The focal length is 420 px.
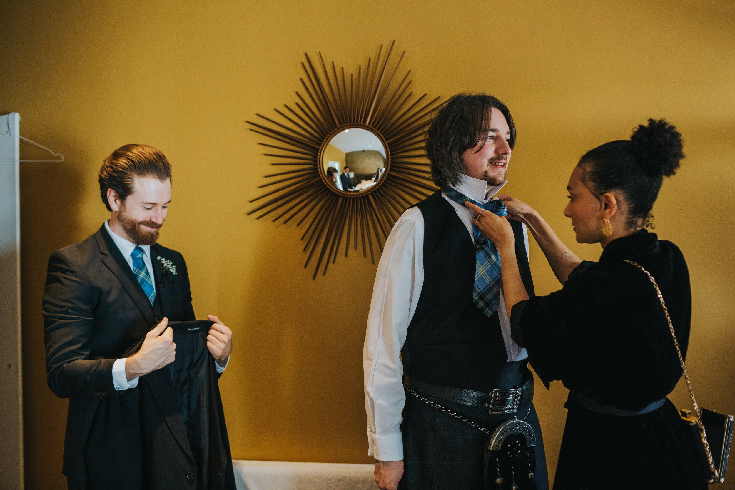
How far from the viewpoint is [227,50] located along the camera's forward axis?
2043 mm

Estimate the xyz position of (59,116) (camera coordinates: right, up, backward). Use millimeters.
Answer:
(-1559, 650, -2131)

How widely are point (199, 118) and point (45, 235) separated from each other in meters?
1.00

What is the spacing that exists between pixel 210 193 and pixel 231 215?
0.15m

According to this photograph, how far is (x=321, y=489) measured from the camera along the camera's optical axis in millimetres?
1978

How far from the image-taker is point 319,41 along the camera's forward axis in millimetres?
1997

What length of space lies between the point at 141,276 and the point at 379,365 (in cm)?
91

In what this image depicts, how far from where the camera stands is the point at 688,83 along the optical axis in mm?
1859

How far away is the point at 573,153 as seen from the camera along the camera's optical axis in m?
1.92

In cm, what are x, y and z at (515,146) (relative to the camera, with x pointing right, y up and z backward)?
(69, 46, -196)

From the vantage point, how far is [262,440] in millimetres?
2051

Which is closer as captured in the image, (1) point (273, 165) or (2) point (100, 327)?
(2) point (100, 327)

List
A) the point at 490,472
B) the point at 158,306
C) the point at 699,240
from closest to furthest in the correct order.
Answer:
the point at 490,472 → the point at 158,306 → the point at 699,240

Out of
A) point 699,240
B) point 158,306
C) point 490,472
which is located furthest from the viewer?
point 699,240

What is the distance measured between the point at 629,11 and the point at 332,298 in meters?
1.87

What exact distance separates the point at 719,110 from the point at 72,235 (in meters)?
3.10

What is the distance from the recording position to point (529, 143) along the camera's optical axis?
1.93m

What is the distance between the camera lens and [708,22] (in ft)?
6.06

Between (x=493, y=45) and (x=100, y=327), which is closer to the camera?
(x=100, y=327)

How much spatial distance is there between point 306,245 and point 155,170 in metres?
0.74

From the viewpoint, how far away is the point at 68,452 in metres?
1.36

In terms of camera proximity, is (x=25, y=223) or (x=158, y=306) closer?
(x=158, y=306)

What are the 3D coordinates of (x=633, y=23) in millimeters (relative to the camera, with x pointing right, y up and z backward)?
(1189, 988, -1879)
